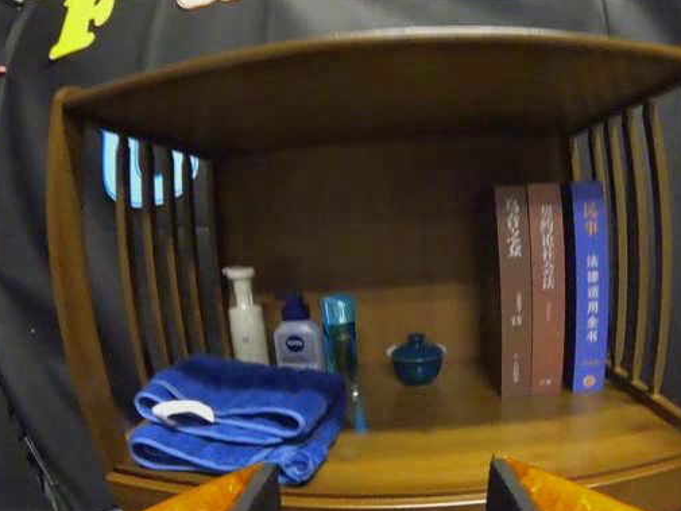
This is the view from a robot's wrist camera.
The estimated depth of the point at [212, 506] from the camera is 4.1 in.
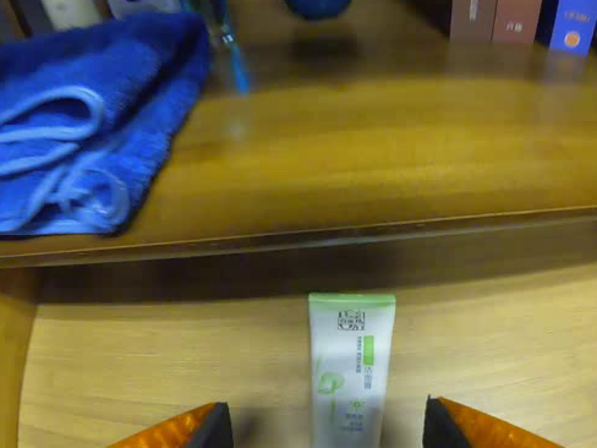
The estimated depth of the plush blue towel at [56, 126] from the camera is 6.2 in.
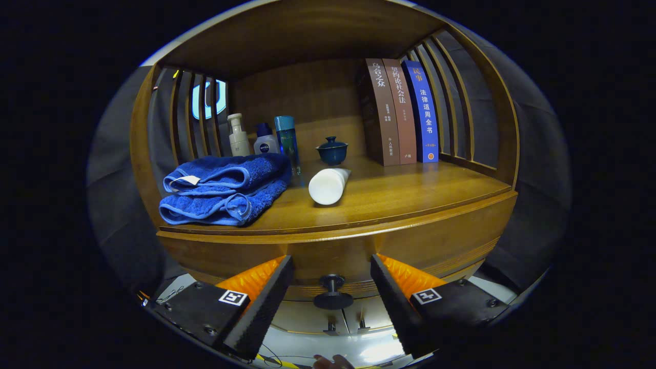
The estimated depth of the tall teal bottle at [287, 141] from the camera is 12.6 in.
